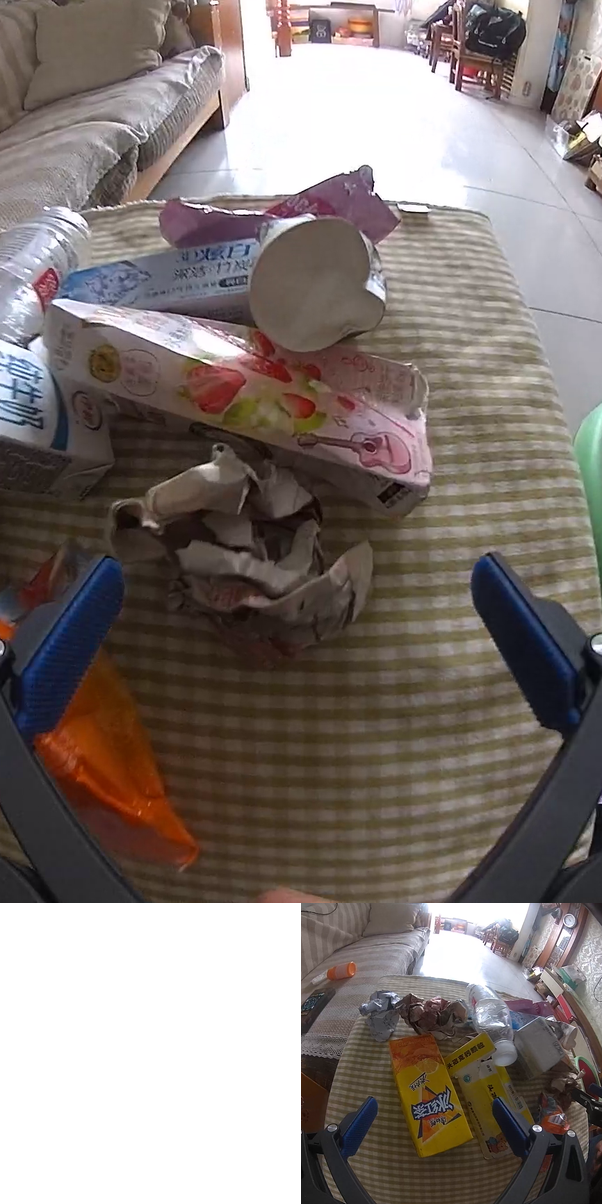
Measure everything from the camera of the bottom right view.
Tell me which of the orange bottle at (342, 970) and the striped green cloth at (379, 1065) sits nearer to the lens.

striped green cloth

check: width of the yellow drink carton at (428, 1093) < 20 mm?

no

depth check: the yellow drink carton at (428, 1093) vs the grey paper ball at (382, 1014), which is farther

grey paper ball

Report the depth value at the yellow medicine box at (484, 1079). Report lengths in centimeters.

16

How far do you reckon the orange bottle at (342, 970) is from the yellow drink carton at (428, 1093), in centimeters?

51

